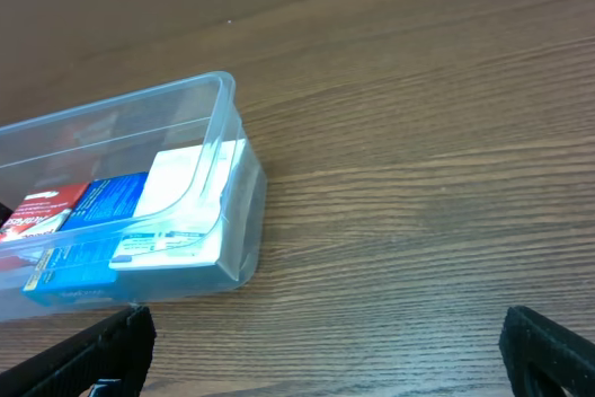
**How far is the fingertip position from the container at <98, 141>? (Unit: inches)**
about 11.7 inches

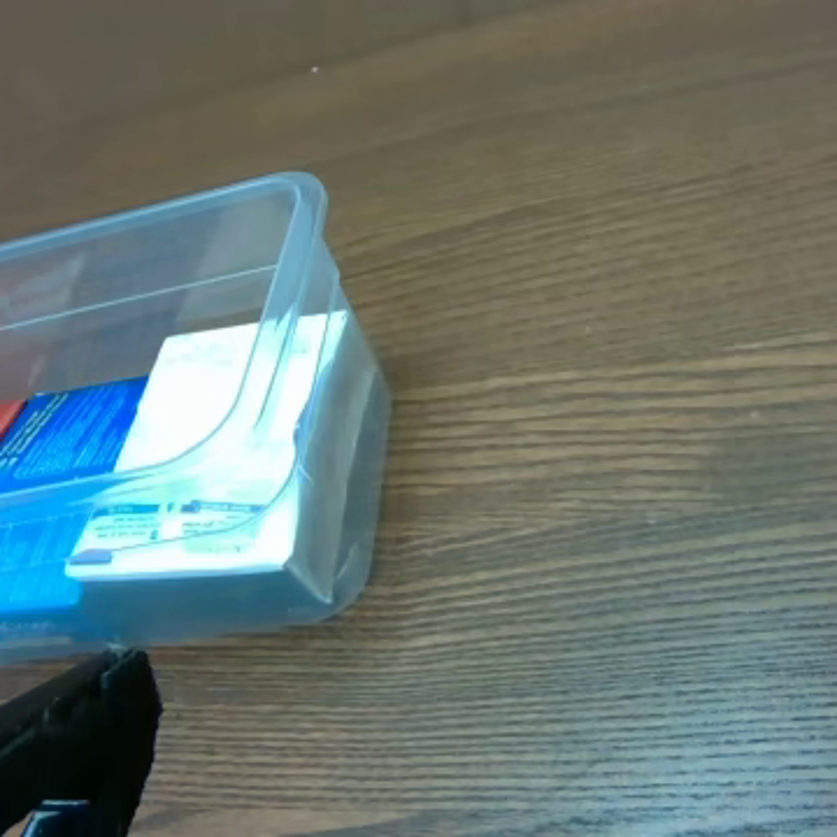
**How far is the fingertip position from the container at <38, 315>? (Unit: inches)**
about 11.8 inches

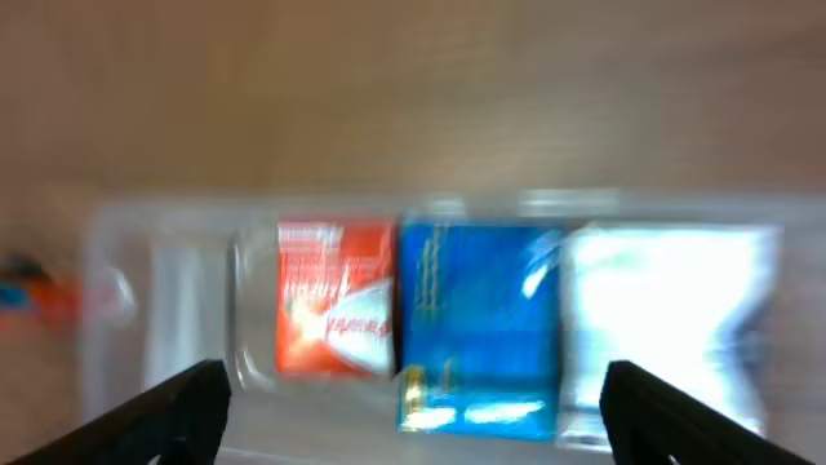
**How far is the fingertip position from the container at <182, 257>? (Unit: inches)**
about 10.6 inches

